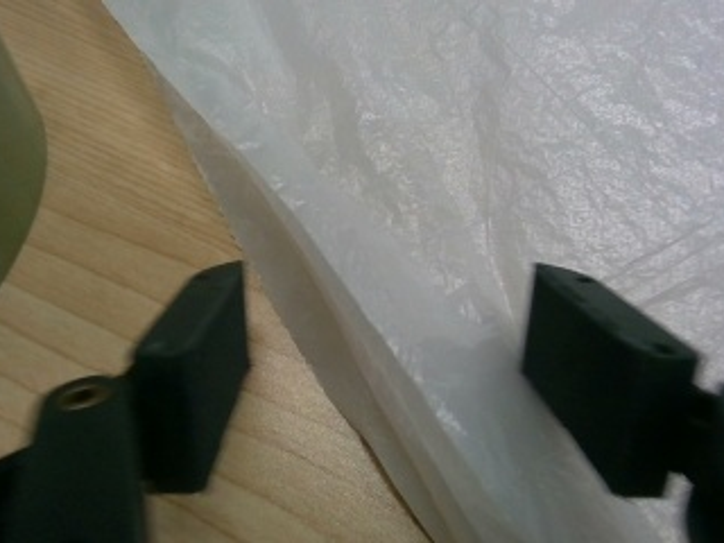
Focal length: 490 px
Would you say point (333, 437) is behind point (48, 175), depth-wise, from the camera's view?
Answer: no
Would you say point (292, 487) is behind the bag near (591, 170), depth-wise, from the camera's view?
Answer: no
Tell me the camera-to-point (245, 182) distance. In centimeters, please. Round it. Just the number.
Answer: 13
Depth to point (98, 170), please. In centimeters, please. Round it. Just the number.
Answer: 13
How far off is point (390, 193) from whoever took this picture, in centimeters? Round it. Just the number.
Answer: 12
